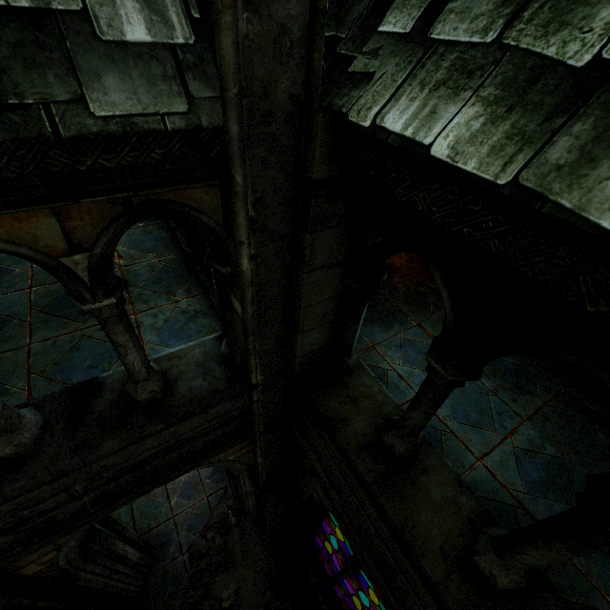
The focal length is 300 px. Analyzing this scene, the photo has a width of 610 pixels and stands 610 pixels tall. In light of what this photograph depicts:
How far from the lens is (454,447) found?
3.65 meters

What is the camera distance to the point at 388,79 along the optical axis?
1.40 meters

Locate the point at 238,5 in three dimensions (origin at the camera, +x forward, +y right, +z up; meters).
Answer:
(1.18, -0.26, 1.16)

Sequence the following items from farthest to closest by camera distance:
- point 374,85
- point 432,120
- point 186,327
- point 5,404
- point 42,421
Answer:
point 186,327
point 42,421
point 5,404
point 374,85
point 432,120

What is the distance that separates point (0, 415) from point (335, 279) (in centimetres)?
268

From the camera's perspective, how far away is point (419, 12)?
54.3 inches

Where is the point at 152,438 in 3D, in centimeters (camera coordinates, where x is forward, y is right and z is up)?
(310, -155, -136)

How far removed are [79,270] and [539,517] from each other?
15.4 feet

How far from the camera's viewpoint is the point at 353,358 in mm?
3203

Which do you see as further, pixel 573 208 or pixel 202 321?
pixel 202 321

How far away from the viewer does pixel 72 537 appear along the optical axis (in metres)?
3.49

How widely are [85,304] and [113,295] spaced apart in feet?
0.55

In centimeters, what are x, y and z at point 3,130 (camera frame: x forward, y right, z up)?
(111, -109, 63)

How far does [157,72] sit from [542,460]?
16.4ft

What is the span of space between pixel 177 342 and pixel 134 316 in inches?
36.9

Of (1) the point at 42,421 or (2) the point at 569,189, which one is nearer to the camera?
(2) the point at 569,189

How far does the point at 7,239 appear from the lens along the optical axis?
5.12 ft

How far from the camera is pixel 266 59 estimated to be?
134cm

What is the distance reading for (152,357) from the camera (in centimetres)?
319

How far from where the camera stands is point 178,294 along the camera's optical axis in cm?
529

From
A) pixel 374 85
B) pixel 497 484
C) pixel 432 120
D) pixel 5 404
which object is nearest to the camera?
pixel 432 120

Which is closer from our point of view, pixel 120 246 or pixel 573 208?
pixel 573 208

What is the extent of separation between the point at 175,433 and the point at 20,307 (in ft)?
12.2
